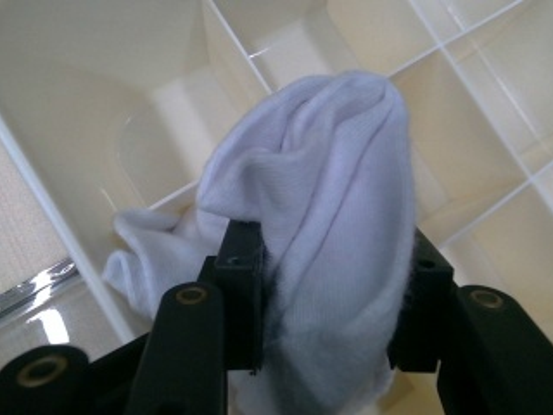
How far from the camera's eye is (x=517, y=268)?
16.9cm

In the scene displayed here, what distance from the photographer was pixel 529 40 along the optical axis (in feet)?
0.594

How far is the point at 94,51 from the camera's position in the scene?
12.3 cm

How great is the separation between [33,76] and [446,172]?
0.546 feet

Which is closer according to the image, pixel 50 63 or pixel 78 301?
pixel 50 63

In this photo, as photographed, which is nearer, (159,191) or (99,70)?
(99,70)

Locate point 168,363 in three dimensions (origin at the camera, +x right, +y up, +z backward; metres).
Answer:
(-0.015, -0.022, -0.053)

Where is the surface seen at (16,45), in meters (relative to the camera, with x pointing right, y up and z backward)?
(-0.067, 0.042, -0.097)

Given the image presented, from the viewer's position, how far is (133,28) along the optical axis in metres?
0.126

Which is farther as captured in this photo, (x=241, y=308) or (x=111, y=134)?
(x=111, y=134)

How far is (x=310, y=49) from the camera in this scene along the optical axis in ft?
0.591

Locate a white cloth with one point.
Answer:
(327, 173)

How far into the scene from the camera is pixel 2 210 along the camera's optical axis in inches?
6.04

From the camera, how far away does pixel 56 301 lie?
0.149 m

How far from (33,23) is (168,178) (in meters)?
0.075

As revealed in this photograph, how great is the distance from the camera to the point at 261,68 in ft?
0.578

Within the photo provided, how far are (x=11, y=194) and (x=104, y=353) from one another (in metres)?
0.076
